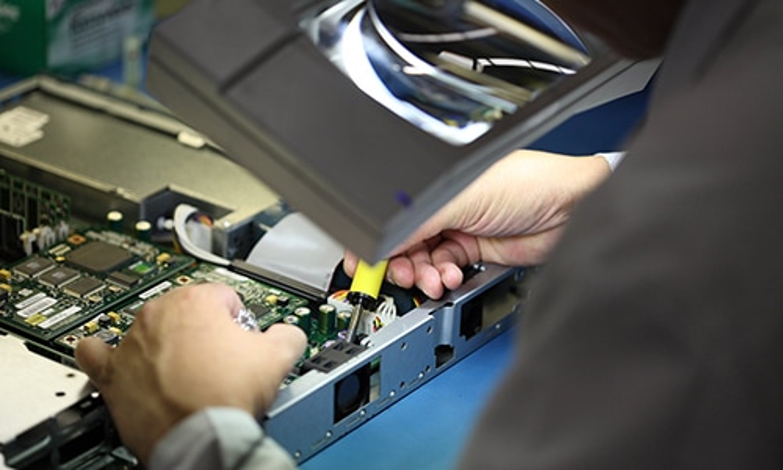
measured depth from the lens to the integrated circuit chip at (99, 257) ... 132 centimetres.
